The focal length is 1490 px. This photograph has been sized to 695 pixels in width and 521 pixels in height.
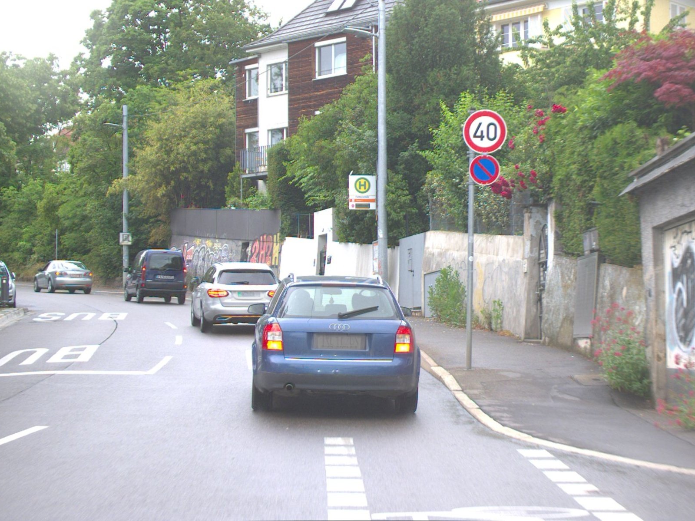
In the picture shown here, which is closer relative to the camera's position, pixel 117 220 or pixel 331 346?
pixel 331 346

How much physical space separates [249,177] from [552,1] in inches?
683

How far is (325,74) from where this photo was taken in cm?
6200

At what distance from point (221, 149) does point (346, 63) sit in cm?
868

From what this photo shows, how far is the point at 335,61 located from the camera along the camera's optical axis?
6382 cm

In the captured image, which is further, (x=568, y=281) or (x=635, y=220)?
(x=568, y=281)

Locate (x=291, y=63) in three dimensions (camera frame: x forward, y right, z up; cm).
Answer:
(6599, -250, 868)

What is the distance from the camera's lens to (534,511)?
30.2ft

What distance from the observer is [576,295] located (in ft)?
78.8

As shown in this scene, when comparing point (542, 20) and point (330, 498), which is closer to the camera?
point (330, 498)

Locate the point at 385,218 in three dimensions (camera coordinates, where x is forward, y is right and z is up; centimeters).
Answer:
(4182, 106, 119)

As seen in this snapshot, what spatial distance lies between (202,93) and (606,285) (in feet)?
164

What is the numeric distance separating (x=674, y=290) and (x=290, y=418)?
5.60 m

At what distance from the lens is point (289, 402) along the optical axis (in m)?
15.2

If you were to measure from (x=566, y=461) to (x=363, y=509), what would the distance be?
9.93ft

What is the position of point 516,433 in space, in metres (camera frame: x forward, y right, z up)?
(13.65, 1.55, -1.58)

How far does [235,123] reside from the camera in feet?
222

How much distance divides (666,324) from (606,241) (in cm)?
464

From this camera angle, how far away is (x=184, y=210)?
68.9 metres

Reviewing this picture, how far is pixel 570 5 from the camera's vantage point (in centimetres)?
5473

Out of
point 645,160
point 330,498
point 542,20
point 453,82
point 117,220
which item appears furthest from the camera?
point 117,220

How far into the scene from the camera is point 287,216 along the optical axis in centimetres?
5439

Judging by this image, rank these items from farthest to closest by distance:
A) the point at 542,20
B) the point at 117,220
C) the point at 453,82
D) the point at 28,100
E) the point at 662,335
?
1. the point at 117,220
2. the point at 542,20
3. the point at 28,100
4. the point at 453,82
5. the point at 662,335
